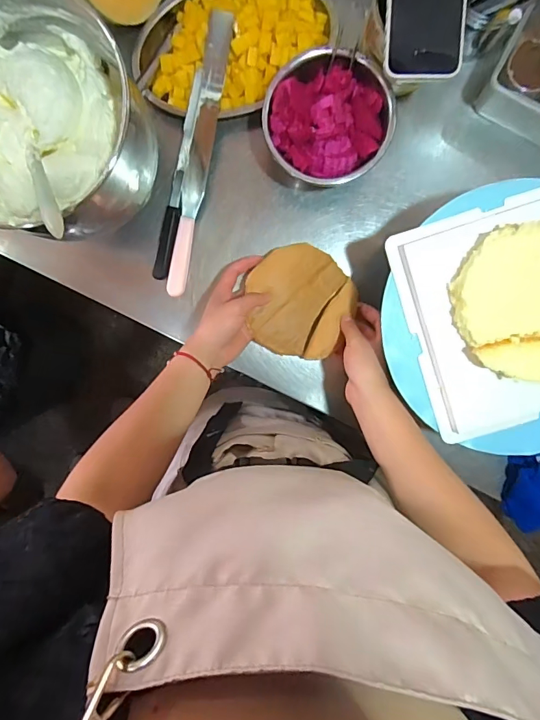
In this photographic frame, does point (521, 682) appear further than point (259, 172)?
No

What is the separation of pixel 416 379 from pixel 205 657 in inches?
15.22

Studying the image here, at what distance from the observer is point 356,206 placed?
609 mm

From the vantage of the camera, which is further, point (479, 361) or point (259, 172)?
point (259, 172)

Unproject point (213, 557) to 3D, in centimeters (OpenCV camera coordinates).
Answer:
(-2.9, 10.0, 22.4)

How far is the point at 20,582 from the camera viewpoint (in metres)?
0.22

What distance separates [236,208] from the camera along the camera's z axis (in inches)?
23.86

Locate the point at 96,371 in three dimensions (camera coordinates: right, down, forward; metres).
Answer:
(-0.579, 0.038, 1.435)

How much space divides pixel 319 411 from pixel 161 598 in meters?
0.46

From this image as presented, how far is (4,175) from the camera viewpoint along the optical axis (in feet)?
1.52

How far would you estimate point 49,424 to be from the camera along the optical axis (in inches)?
55.65

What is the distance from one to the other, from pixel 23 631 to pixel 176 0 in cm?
69.6

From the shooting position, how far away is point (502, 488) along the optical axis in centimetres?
63.9

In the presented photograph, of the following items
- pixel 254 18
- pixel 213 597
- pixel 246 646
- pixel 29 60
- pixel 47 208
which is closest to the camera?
pixel 246 646

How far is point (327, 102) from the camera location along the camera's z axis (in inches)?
19.01

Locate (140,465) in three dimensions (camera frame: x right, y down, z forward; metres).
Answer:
(-0.123, 0.099, 0.413)

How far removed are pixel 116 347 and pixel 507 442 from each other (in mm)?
1217

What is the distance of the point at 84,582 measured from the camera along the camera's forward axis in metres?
0.23

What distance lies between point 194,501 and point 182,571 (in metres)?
0.06

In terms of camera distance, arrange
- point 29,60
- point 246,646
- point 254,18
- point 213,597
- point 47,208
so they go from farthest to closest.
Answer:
point 254,18 → point 29,60 → point 47,208 → point 213,597 → point 246,646

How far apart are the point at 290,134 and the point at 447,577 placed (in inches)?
18.58

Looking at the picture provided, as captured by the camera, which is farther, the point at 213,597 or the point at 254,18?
the point at 254,18

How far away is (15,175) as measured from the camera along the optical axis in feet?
1.53
